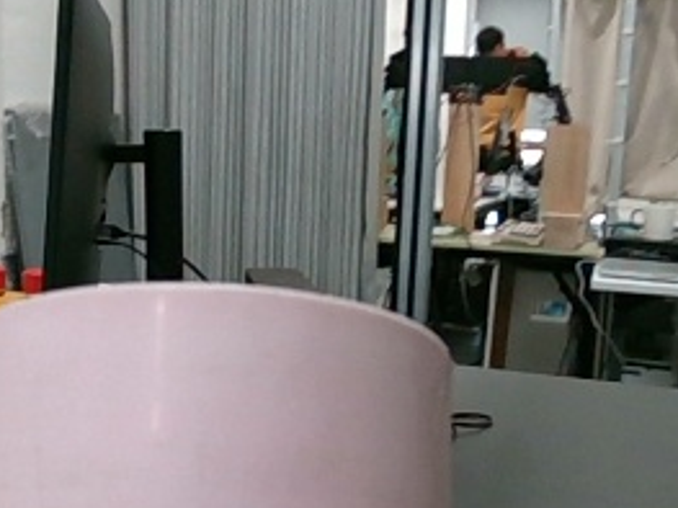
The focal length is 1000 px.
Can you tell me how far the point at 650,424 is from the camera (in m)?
1.203

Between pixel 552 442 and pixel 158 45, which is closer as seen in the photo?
pixel 552 442

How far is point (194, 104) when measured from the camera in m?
2.711

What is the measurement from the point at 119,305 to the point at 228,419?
17 mm

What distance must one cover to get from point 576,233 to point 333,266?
0.727 metres

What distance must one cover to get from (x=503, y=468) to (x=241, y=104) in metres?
1.818

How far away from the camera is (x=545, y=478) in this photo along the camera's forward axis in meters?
0.997

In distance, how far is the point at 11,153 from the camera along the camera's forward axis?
228.9cm

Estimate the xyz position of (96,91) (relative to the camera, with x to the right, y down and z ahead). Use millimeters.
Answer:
(-229, -153, 938)

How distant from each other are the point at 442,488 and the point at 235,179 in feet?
8.541

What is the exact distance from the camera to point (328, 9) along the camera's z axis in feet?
8.472

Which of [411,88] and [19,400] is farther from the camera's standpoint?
[411,88]

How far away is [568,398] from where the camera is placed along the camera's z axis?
1292 mm

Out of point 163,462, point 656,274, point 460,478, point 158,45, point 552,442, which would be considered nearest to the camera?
point 163,462

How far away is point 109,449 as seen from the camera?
0.104m

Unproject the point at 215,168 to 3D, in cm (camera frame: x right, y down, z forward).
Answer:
(-33.8, -23.0, 271.5)

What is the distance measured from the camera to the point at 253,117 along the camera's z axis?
266.8 cm

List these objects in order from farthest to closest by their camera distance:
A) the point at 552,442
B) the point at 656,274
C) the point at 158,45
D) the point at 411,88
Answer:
the point at 158,45 → the point at 656,274 → the point at 411,88 → the point at 552,442

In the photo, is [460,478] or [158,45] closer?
[460,478]

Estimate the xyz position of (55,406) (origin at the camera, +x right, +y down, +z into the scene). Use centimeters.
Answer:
(-3.1, 1.7, 10.7)

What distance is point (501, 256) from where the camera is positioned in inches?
113.79

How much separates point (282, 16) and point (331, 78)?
0.208 meters
